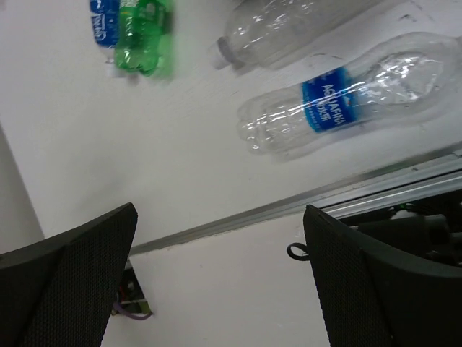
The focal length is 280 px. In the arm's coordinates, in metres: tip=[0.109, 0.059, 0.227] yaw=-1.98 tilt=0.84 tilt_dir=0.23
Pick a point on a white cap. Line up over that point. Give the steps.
White cap: at (217, 59)
Spot straight below the gripper: (331, 153)
Gap right in the image ~ -0.131 m
Gap up in the image ~ 0.107 m
Image right, in the arm's axes = (cos(yaw), sin(yaw)) = (cos(-1.98), sin(-1.98)) = (-0.398, -0.917)
Image up, in the arm's axes = (-sin(yaw), cos(yaw)) = (0.917, -0.398)
Move = gap right * image right + gap up * image up = -0.131 * (-0.398, -0.917) + 0.107 * (0.917, -0.398) = (0.150, 0.078) m
New position = tip + move = (0.109, 0.059) + (0.150, 0.078) = (0.259, 0.137) m
Length of the move = sqrt(0.150**2 + 0.078**2) = 0.169 m
Lined up before moving (within 0.02 m)? 0.169 >= 0.02, so no
